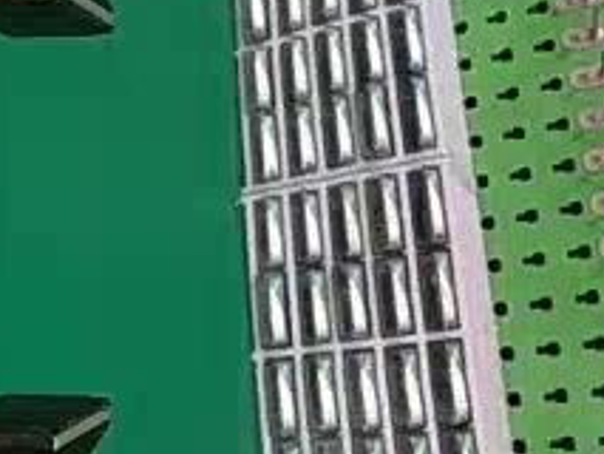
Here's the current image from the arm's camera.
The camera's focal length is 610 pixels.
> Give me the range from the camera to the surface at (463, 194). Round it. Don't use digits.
sixty-three centimetres
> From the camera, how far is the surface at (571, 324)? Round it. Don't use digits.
sixty-three centimetres
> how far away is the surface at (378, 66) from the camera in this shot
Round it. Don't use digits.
sixty-one centimetres
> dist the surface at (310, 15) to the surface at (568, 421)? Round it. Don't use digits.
fifty-two centimetres
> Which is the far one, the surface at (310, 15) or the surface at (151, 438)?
the surface at (310, 15)
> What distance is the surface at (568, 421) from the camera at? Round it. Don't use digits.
sixty-two centimetres
